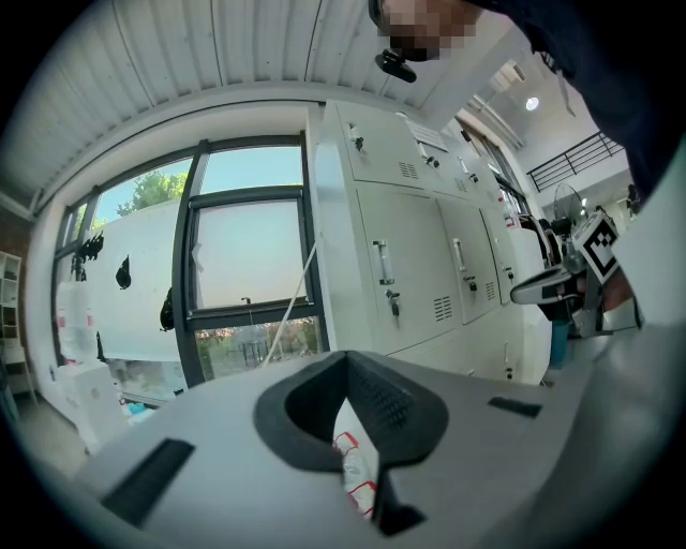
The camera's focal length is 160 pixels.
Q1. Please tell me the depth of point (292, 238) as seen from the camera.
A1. approx. 1048mm

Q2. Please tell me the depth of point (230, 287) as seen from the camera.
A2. approx. 896mm

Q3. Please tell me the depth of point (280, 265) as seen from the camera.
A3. approx. 1001mm

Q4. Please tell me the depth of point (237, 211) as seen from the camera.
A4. approx. 977mm

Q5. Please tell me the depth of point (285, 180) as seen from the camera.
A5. approx. 1123mm

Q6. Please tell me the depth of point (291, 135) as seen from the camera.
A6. approx. 1182mm

